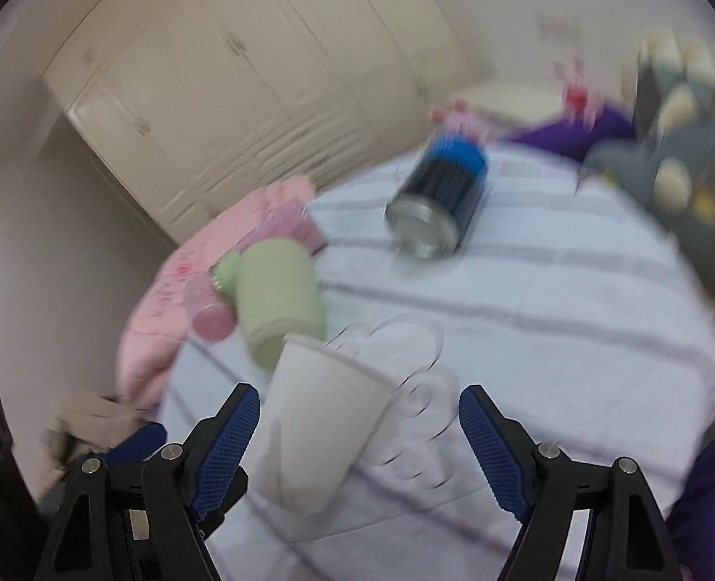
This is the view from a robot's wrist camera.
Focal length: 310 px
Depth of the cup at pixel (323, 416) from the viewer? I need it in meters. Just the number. 0.145
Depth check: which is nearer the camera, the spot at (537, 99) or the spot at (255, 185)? spot at (537, 99)
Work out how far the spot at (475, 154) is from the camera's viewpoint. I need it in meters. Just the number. 0.254
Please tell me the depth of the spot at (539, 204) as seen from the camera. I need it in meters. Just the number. 0.229
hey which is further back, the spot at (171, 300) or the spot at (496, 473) spot at (171, 300)
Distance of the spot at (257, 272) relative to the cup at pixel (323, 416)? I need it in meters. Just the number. 0.151
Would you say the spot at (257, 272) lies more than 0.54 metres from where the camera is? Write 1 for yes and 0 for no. 0
